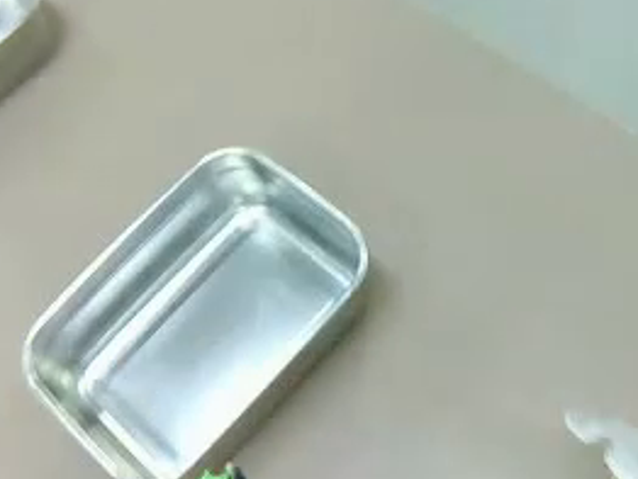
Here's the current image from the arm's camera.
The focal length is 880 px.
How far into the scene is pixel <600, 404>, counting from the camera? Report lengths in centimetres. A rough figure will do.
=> about 46 centimetres
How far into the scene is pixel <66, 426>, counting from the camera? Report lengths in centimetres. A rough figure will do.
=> about 46 centimetres
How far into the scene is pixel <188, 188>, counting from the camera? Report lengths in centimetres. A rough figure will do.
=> about 51 centimetres
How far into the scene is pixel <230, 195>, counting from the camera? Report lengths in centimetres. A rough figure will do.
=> about 54 centimetres
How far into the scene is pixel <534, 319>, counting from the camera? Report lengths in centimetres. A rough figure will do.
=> about 48 centimetres
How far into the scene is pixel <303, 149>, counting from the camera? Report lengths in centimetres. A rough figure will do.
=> about 56 centimetres
